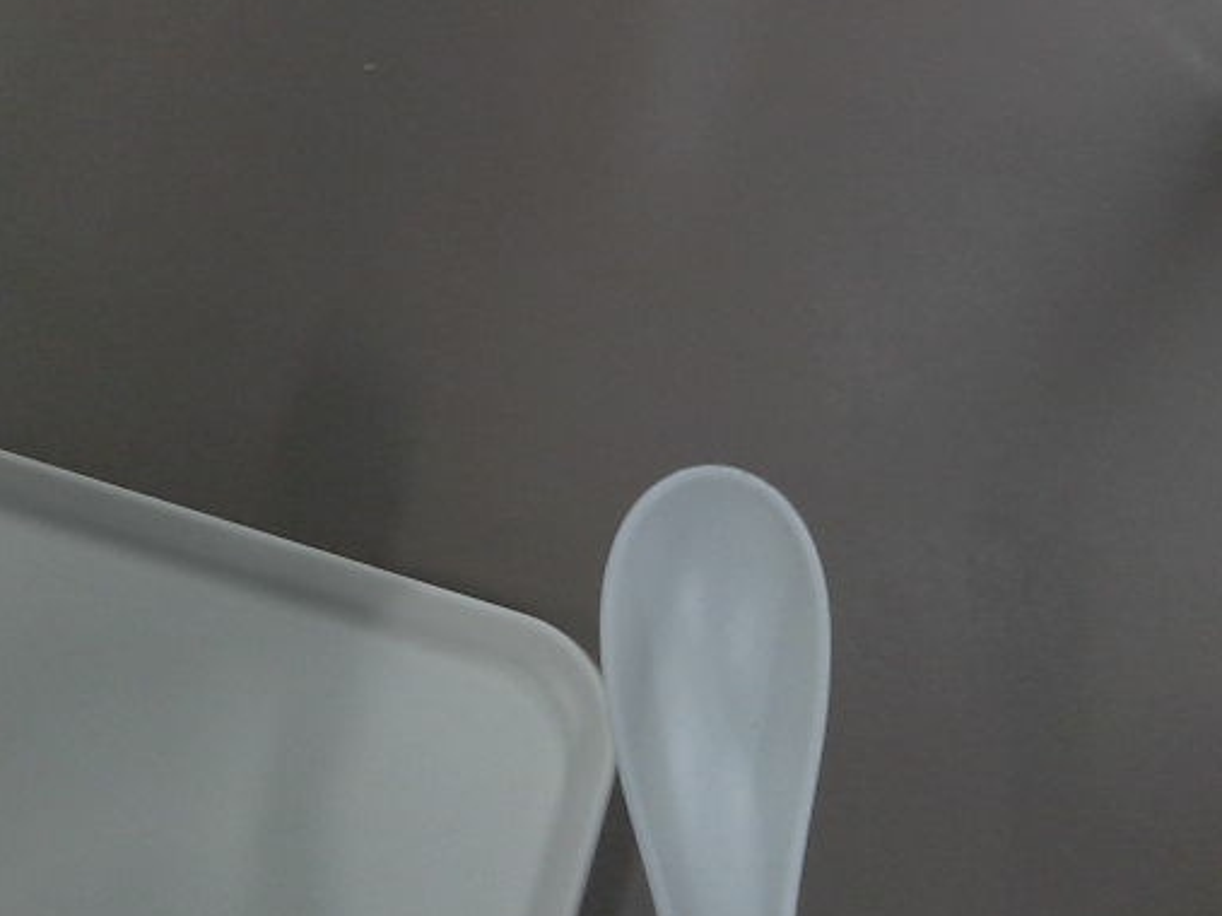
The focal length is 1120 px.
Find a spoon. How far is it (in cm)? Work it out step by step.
Position in the image: (719, 736)
Opposite edges: (614, 749), (821, 741)
Size in the image = √((821 - 614)² + (749 - 741)²) = 207 px
True size ≈ 3.8 cm
Depth = focal length · true size / size in the image = 1120 · 3.8 / 207 = 20.6 cm
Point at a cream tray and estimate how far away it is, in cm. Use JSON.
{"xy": [194, 782], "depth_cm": 27.1}
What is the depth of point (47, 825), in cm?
26.0
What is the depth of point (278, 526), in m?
0.304
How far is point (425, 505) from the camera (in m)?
0.317
